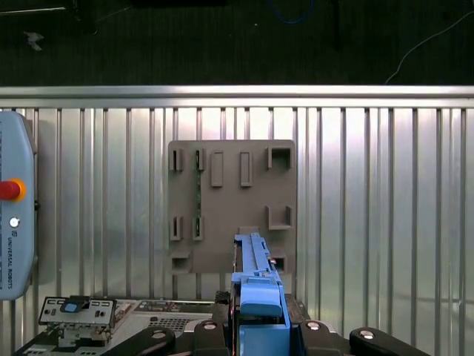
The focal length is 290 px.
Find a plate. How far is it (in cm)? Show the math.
Pixel: (229, 208)
Endpoints: (229, 272), (231, 140)
Size in pixels = √((231 − 229)² + (272 − 140)²) = 132 px
Physical size ≈ 21.6 cm
Distance from the camera = focal length × physical size / size in pixels = 290 × 21.6 / 132 = 47.5 cm
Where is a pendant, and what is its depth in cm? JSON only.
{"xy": [14, 216], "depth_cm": 44.9}
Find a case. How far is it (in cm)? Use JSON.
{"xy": [112, 319], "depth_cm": 36.0}
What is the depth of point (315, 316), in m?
0.488
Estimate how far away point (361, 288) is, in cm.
48.8
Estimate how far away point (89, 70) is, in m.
1.327
